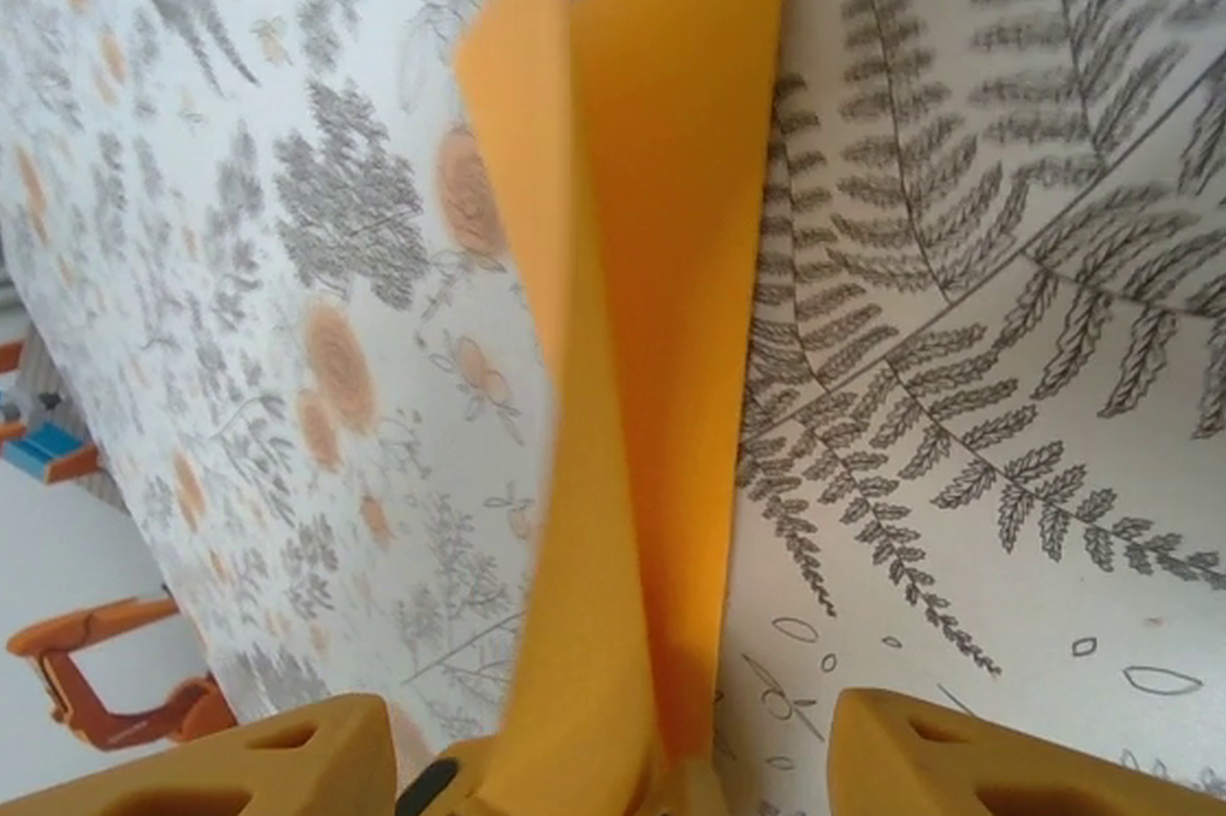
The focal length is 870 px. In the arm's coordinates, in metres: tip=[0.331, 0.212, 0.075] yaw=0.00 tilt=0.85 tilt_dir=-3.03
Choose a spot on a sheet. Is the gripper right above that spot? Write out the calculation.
Sheet: pixel (1023, 477)
Where the gripper would land: (915, 512)
Gap right in the picture: about 0.012 m
Gap up in the picture: about 0.013 m
Picture right, in the arm's axes = (cos(yaw), sin(yaw)) = (cos(0.00), sin(0.00)) = (1.000, 0.000)
Picture up, in the arm's axes = (-sin(yaw), cos(yaw)) = (0.000, 1.000)
Move = gap right * picture right + gap up * picture up = 0.012 * (1.000, 0.000) + 0.013 * (0.000, 1.000) = (0.012, 0.013) m
Target = tip + move = (0.331, 0.212) + (0.012, 0.013) = (0.343, 0.225) m
Length of the move = sqrt(0.012^2 + 0.013^2) = 0.018 m
Lined up (within 0.02 m)? 0.018 < 0.02, so yes
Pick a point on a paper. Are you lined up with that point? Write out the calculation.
Paper: pixel (628, 159)
Where the gripper would land: (915, 512)
Gap right in the picture: about -0.050 m
Gap up in the picture: about 0.045 m
Picture right, in the arm's axes = (cos(yaw), sin(yaw)) = (cos(0.00), sin(0.00)) = (1.000, 0.000)
Picture up, in the arm's axes = (-sin(yaw), cos(yaw)) = (0.000, 1.000)
Move = gap right * picture right + gap up * picture up = -0.050 * (1.000, 0.000) + 0.045 * (0.000, 1.000) = (-0.050, 0.045) m
Target = tip + move = (0.331, 0.212) + (-0.050, 0.045) = (0.281, 0.257) m
Length of the move = sqrt((-0.050)^2 + 0.045^2) = 0.067 m
Lined up (within 0.02 m)? 0.067 >= 0.02, so no
